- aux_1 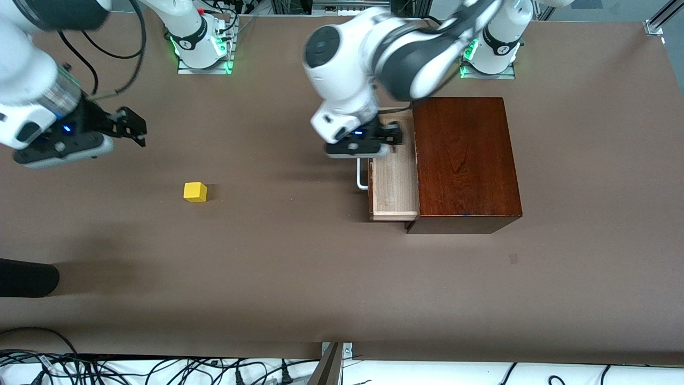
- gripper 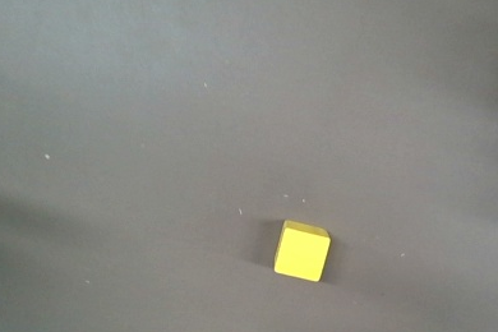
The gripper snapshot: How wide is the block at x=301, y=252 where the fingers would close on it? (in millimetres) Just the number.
51

